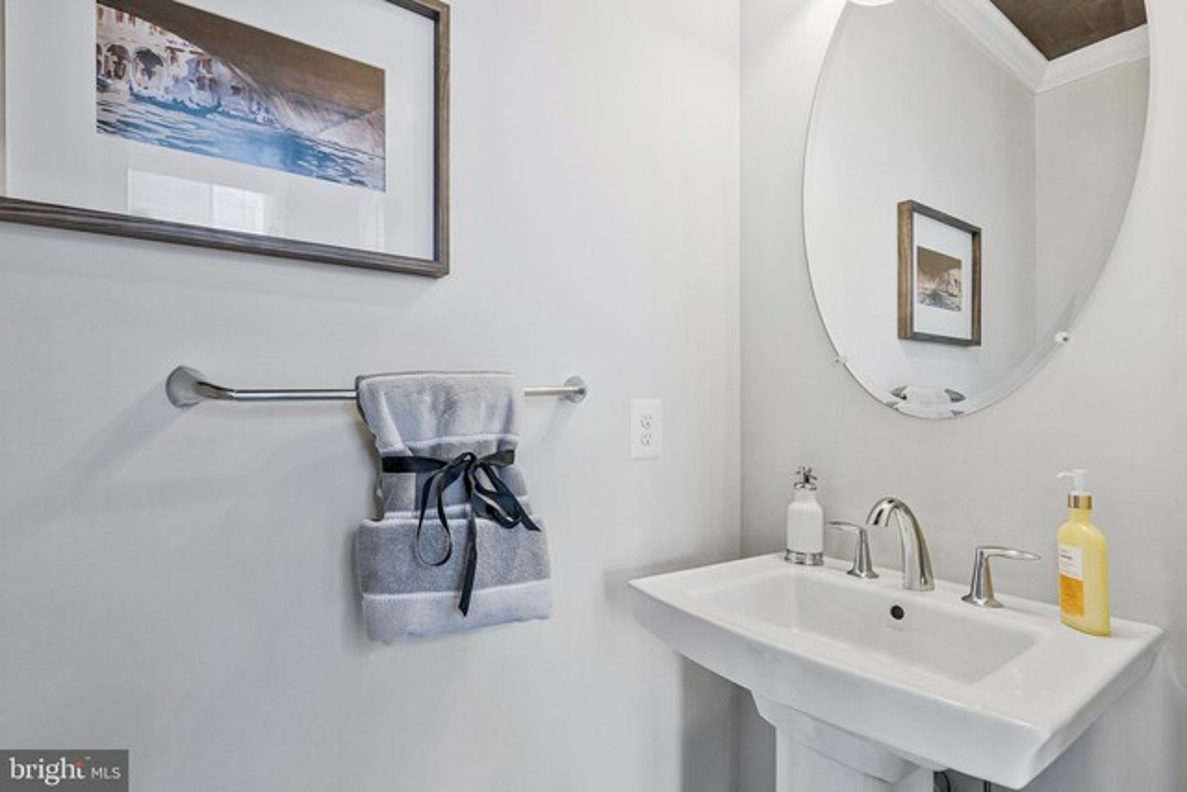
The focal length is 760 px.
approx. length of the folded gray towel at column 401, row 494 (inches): 14.6
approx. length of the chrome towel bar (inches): 21.6
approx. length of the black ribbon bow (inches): 8.9
